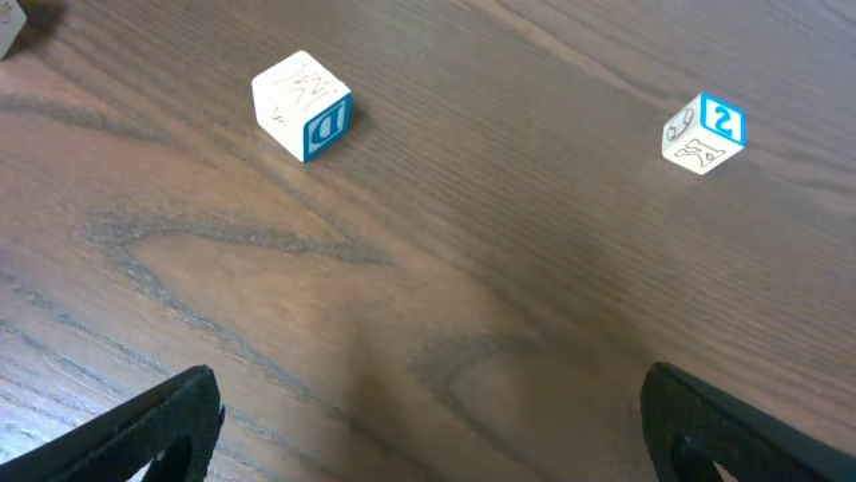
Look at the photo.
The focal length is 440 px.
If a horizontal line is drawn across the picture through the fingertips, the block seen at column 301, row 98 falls above it.
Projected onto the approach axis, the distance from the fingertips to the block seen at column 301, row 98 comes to 11.2 cm.
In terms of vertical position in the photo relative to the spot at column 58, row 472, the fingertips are further up.
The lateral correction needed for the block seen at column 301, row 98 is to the left.
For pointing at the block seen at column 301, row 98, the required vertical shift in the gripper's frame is up.
